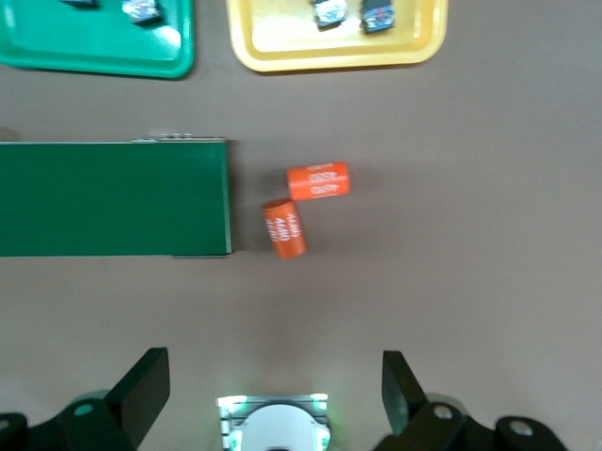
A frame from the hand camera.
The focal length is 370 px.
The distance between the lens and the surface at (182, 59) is 46.0 cm.
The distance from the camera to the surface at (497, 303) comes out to 61.2 cm.
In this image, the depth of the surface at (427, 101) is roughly 50.2 cm.
